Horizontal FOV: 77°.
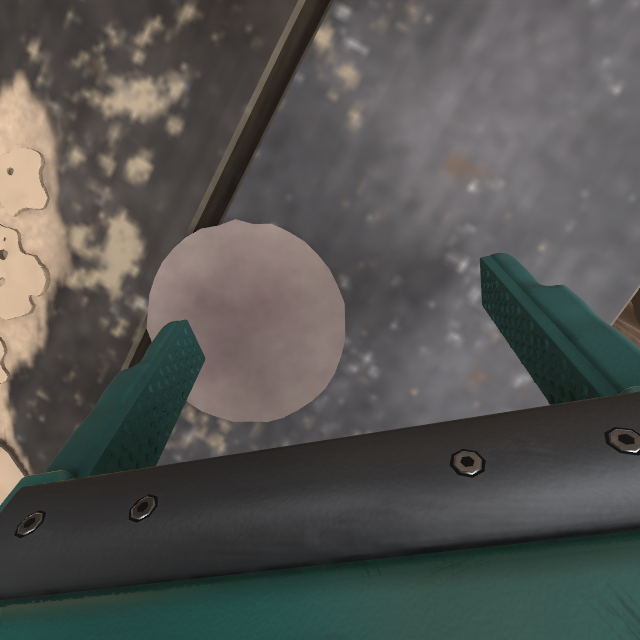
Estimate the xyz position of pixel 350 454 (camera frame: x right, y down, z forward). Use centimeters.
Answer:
(0.5, 2.1, 6.3)

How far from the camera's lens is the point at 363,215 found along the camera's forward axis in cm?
18.0

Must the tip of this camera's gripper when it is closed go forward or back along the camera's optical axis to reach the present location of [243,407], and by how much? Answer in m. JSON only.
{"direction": "forward", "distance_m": 0.046}

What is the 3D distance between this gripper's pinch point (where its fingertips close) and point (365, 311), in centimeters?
3.7

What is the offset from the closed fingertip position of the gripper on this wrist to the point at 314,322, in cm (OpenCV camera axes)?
(-0.7, 0.4, 3.6)

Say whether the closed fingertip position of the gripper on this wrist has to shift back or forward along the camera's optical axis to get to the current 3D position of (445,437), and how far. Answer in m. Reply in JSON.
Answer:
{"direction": "back", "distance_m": 0.092}

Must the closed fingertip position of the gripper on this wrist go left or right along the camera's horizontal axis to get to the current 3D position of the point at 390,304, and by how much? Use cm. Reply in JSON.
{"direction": "right", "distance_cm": 2.8}

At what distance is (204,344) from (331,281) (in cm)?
7.0

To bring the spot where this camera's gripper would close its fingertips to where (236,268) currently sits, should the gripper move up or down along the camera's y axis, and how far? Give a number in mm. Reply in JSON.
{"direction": "up", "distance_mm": 21}

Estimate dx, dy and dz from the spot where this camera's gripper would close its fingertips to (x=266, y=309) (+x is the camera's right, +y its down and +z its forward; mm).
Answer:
(-30, -2, 37)

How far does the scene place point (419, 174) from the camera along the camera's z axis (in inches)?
6.89

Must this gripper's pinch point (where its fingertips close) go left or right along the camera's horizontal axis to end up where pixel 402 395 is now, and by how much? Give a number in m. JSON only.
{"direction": "right", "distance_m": 0.035}

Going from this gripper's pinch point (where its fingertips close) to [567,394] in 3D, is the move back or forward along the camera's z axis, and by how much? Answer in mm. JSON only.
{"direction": "back", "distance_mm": 63}

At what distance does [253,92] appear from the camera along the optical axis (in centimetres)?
17.9

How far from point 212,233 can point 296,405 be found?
9.2cm

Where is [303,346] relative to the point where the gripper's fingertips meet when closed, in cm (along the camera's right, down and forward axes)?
(-1.2, 1.6, 3.8)

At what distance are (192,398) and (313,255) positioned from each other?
9.4cm

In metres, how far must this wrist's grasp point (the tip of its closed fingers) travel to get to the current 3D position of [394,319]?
0.044

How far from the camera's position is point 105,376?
8.13 inches

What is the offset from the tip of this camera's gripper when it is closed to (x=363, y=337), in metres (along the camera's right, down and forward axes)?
(0.016, 0.011, 0.035)
